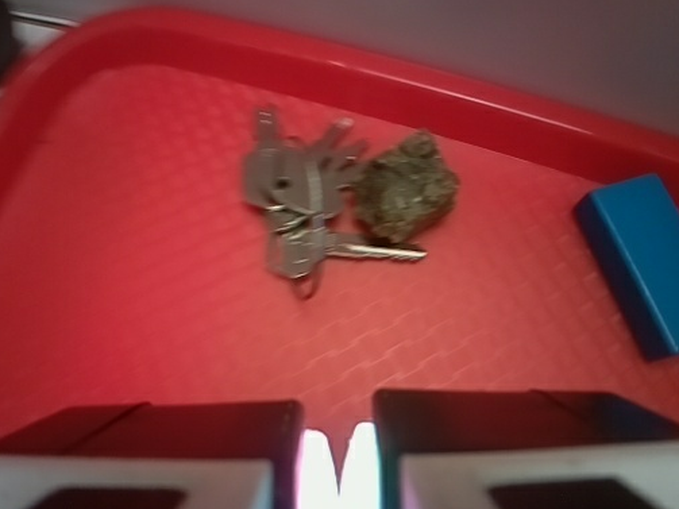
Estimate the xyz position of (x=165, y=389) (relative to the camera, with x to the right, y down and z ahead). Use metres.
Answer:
(-0.059, 0.045, 0.145)

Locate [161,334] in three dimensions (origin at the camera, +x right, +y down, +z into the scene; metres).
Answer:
(-0.062, 0.028, 0.151)

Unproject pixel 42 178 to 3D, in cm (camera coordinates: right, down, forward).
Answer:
(-11.9, -3.1, 17.1)

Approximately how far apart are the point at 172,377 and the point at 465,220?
119 millimetres

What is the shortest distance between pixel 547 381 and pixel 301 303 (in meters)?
0.088

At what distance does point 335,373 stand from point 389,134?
0.314 ft

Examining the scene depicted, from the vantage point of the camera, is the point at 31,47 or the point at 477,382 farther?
the point at 31,47

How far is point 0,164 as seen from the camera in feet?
0.537

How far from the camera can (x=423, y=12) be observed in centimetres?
16.7

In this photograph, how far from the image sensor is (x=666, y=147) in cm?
16.5

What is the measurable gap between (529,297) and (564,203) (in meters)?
0.042

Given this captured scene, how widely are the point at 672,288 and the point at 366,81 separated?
5.14 inches

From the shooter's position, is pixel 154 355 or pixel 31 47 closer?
pixel 154 355

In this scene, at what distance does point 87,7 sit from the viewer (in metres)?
0.204

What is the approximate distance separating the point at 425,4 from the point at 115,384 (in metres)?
0.175

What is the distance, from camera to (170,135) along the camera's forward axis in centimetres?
17.8

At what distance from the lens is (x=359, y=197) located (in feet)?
0.508

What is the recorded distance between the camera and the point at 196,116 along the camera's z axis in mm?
181

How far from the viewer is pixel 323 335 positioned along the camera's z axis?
0.153 metres

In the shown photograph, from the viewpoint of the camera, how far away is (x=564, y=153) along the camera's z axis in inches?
6.74
